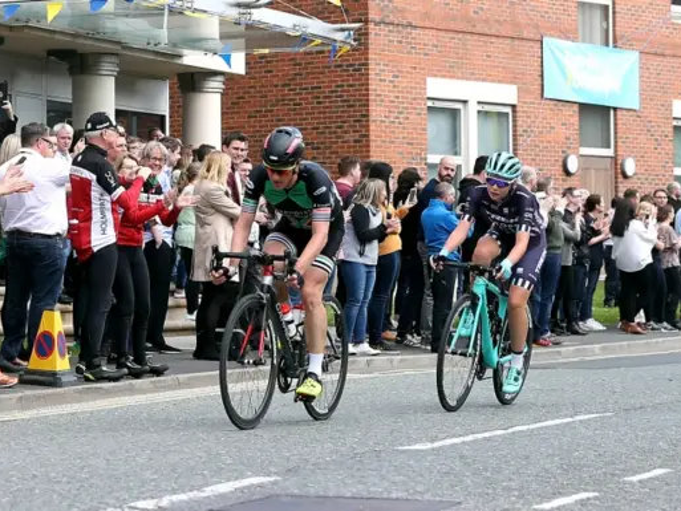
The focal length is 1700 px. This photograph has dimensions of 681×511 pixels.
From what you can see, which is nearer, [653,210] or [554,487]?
[554,487]

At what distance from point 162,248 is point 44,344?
2894 mm

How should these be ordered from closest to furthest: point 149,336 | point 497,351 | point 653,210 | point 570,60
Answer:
point 497,351
point 149,336
point 653,210
point 570,60

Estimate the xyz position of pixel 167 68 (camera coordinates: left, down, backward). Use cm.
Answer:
(248, -269, -2447)

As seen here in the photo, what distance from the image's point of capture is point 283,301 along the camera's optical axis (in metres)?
11.4

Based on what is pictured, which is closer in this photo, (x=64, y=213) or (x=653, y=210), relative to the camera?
(x=64, y=213)

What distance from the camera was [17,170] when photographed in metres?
12.4

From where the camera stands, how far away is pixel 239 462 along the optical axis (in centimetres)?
928

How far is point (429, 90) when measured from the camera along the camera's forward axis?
27071 millimetres

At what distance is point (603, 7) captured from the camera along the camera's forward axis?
30086 millimetres

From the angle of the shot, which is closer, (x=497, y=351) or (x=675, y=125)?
(x=497, y=351)

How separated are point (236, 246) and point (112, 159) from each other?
3.23 metres

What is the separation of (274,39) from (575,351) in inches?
223

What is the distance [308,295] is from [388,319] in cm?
862

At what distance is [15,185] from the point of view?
1223cm

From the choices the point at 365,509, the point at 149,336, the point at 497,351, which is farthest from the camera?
the point at 149,336

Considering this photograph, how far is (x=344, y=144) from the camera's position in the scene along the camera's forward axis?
1037 inches

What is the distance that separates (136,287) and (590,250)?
9.71 m

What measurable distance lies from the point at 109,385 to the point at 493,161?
3.67 m

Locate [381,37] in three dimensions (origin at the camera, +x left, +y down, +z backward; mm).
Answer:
(-632, -3346, -26169)

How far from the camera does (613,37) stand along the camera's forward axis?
1186 inches

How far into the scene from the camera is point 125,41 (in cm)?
2139

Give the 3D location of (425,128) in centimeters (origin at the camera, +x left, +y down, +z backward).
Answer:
(-135, -202, -2704)
